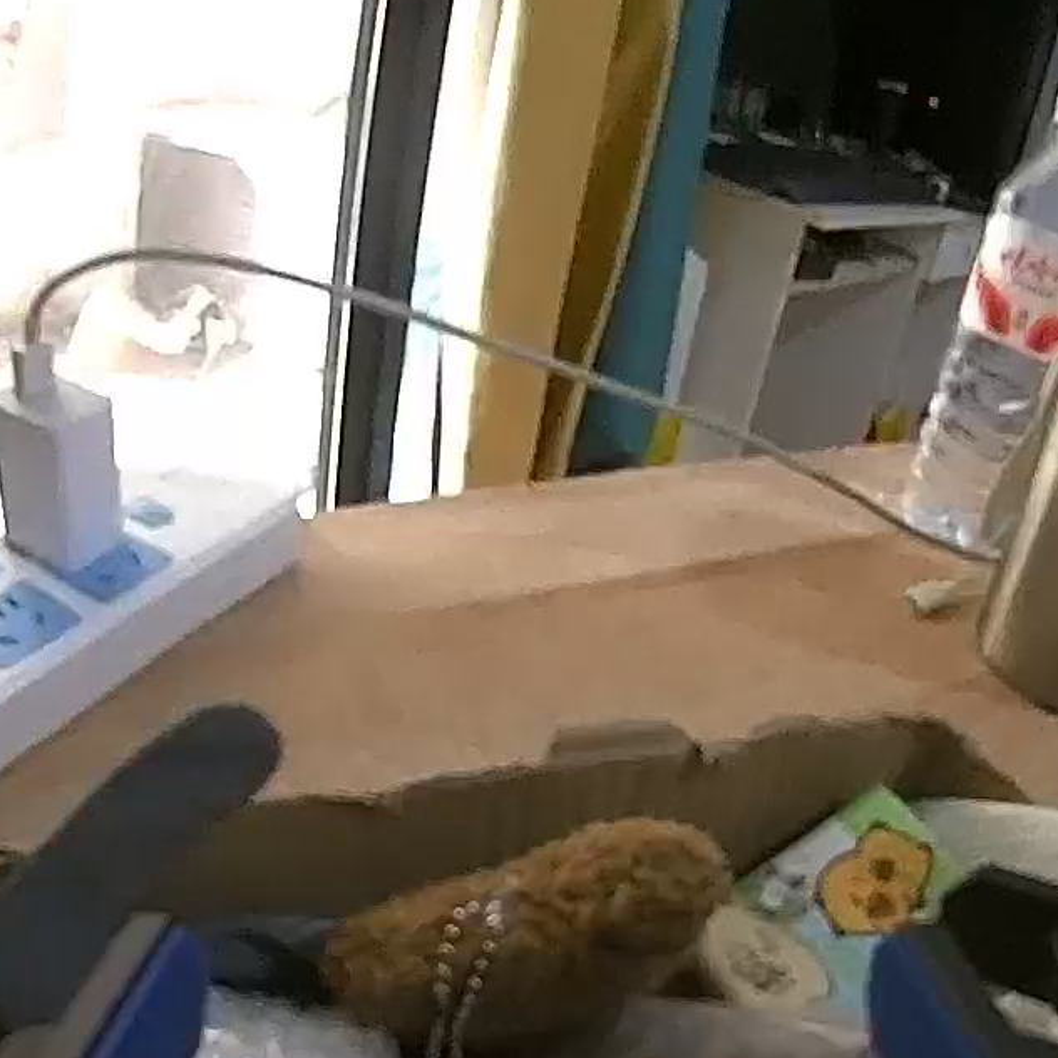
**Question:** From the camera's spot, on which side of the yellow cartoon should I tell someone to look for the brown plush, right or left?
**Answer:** Left

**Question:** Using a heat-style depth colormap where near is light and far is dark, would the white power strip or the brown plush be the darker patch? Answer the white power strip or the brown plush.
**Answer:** The white power strip

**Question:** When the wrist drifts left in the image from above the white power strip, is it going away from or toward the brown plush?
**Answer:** Away from

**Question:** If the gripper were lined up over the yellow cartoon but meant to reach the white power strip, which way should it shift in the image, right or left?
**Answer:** Left

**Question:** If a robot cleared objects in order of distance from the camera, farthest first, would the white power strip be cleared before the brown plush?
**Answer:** Yes

